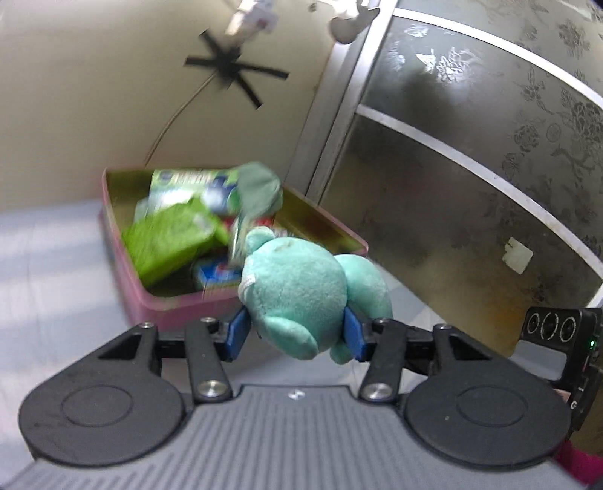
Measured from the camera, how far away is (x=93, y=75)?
273 mm

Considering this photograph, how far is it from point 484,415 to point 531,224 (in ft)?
1.762

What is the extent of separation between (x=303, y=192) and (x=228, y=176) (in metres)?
0.375

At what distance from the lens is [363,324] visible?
10.7 cm

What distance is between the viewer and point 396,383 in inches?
2.42

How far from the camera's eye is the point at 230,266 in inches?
11.90

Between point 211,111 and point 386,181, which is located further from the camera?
point 386,181

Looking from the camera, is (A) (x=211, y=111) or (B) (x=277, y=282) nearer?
(B) (x=277, y=282)

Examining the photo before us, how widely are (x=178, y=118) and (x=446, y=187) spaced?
0.529 metres

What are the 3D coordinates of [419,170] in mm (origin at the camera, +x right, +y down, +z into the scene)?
(262, -153, 538)

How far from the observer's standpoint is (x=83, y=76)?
0.262 m

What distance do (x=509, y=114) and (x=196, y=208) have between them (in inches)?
22.43

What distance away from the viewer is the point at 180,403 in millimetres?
53

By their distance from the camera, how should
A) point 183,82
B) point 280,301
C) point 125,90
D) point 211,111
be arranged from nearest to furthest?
point 280,301
point 125,90
point 183,82
point 211,111

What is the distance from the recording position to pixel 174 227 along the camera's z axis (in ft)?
0.950

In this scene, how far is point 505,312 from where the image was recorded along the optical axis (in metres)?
0.444

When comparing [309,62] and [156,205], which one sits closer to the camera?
[156,205]

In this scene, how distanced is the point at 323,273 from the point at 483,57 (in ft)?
1.926

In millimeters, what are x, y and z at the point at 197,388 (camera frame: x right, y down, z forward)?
(-25, 36, 60)

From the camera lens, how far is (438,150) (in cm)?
49.8

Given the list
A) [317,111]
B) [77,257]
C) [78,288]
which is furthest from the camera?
[317,111]

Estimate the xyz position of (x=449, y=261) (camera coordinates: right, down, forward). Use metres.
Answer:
(0.323, 0.038, 0.528)

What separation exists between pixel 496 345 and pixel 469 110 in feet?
1.617
